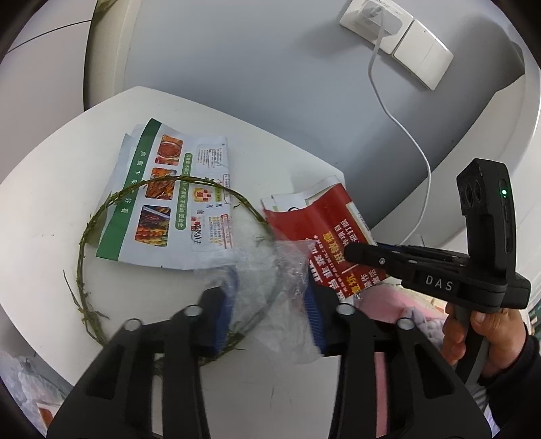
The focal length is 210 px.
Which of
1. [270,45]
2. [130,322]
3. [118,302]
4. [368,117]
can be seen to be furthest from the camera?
[368,117]

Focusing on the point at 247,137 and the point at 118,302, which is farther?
the point at 247,137

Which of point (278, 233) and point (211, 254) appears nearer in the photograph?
point (211, 254)

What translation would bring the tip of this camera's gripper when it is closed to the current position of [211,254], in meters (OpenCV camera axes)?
(-0.038, -0.012, 0.003)

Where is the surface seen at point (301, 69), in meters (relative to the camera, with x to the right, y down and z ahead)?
(0.045, -0.214, 0.239)

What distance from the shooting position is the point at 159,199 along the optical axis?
0.480 ft

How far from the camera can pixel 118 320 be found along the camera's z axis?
8.7 cm

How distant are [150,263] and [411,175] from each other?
1.321 ft

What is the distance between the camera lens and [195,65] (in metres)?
0.251

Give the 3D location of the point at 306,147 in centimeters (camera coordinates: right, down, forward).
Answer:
(6.1, -12.1, 33.2)

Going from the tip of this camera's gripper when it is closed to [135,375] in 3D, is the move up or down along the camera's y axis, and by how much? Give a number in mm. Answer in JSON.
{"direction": "down", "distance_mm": 17}

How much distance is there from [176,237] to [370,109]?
307mm

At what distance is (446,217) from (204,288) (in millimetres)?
284

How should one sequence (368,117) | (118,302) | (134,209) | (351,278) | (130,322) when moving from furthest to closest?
(368,117) > (351,278) > (134,209) > (118,302) > (130,322)

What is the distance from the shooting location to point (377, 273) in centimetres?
16.4

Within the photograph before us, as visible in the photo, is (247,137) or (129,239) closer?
(129,239)

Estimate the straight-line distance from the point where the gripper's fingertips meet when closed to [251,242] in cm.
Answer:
3.6

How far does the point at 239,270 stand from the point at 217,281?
1.6cm

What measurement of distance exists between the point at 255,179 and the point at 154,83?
28.9 centimetres

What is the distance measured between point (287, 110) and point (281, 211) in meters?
0.192

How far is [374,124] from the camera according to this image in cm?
27.3

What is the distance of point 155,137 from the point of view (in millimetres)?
170

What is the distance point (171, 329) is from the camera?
0.065 meters

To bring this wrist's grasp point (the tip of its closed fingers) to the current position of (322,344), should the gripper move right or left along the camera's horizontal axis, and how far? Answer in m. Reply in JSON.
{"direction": "right", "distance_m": 0.020}

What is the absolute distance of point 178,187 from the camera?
0.161 m

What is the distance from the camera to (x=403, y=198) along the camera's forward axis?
0.351m

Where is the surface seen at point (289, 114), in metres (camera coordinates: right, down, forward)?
(0.030, -0.164, 0.297)
